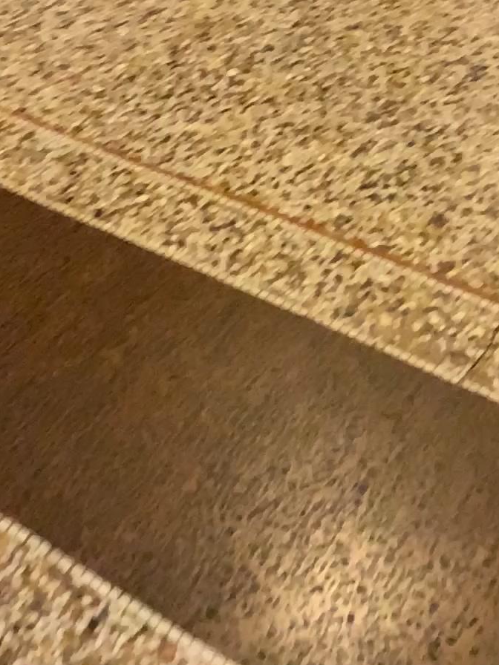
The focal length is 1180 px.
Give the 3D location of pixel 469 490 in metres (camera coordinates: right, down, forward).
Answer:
(0.30, 0.22, 1.65)

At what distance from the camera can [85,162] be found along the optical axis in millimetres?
2318

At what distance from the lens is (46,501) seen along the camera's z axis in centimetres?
175

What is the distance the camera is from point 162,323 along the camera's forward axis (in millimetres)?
1975

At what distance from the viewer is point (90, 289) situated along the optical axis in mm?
2057

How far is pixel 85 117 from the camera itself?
7.98 feet

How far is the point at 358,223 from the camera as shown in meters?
2.08

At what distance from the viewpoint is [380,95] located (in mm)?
2342

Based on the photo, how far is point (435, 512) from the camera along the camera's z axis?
163cm

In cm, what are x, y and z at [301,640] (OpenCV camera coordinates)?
(7, 38, 154)

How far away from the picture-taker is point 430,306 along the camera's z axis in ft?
6.26
